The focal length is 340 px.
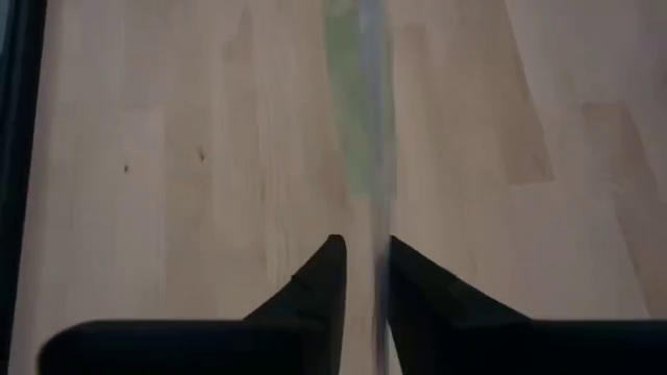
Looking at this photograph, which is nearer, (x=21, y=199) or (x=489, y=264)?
(x=489, y=264)

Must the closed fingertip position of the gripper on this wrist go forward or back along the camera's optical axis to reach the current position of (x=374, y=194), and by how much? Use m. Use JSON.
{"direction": "forward", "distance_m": 0.186}

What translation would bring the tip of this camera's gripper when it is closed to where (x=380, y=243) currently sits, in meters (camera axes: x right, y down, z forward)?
(0.028, 0.026, 0.176)

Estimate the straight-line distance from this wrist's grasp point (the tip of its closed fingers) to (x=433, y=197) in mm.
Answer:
199

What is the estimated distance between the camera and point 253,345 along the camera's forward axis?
35 mm

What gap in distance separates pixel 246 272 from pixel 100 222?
0.140m

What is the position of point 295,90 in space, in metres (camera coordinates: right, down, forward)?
(-0.038, -0.096, 0.321)

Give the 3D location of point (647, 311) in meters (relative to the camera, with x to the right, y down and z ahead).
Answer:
(0.249, 0.097, 0.267)

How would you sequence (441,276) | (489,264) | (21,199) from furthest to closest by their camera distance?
(21,199) → (489,264) → (441,276)

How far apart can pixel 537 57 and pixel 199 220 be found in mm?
350

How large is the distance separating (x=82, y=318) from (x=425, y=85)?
36.2 cm

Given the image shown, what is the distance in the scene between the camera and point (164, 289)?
0.281m

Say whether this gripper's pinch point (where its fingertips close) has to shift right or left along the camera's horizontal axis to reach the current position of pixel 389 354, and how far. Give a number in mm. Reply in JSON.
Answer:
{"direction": "right", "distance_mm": 32}

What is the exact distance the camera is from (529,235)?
28.3 cm

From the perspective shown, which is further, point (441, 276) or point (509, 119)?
point (509, 119)

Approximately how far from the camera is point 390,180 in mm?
298

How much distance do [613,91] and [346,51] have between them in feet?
0.832

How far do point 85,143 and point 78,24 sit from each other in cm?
13.5

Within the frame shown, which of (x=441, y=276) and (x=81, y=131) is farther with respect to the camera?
(x=81, y=131)

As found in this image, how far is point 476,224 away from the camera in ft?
0.941

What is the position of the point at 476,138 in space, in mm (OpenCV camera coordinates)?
(128, -48, 305)

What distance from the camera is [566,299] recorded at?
271mm

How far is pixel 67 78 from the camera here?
13.05 inches

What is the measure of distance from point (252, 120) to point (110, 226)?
15.6 centimetres

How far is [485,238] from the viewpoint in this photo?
0.284 metres

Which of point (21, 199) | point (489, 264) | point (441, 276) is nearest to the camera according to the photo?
point (441, 276)

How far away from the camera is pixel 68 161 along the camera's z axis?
31.1cm
